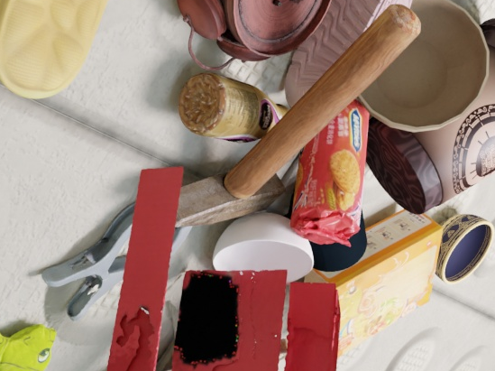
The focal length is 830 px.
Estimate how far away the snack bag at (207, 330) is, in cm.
101.8
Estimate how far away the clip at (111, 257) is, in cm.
83.2
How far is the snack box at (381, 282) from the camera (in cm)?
113.8
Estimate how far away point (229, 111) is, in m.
0.804
